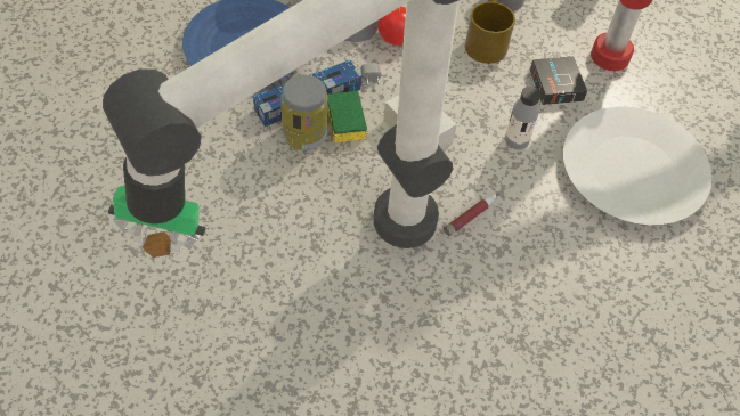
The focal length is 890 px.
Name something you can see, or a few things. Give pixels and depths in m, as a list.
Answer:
- marker (469,215): 1.402 m
- sponge (347,116): 1.484 m

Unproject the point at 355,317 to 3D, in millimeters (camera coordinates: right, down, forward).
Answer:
(-22, 161, 1311)

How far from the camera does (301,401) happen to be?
1.23 m

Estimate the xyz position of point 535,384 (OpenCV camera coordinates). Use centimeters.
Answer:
(23.3, 24.9, 126.8)

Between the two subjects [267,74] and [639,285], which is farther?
[639,285]

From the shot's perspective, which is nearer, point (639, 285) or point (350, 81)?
point (639, 285)

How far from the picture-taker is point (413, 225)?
136.3 cm

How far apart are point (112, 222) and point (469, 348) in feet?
1.90

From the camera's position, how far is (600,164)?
1.49 m

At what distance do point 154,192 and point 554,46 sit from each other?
3.067 feet

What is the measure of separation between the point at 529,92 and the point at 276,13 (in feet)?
1.69

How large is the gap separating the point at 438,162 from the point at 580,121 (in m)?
0.40

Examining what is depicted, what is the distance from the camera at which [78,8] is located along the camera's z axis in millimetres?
1634

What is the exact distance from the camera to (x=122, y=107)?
0.89m

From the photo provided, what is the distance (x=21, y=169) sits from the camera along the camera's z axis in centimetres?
142.5

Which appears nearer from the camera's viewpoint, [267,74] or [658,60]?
[267,74]

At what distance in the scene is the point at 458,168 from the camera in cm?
147.4

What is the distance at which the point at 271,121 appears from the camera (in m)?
1.50
